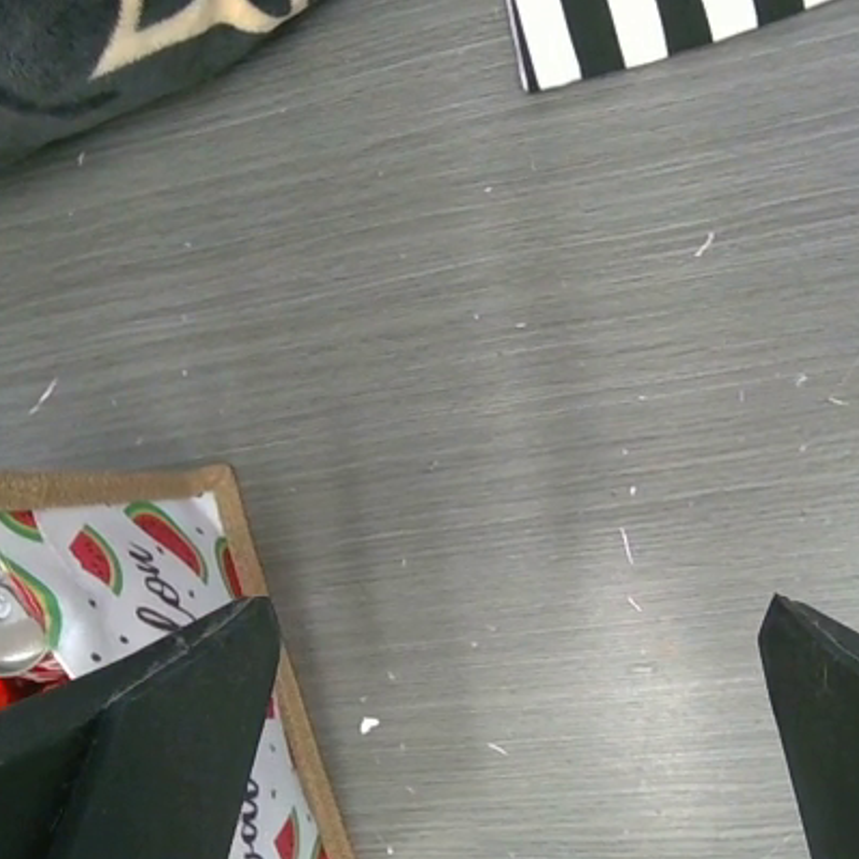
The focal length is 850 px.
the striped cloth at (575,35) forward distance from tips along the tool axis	12.2 inches.
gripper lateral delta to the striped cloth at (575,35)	Right by 0.9 inches.
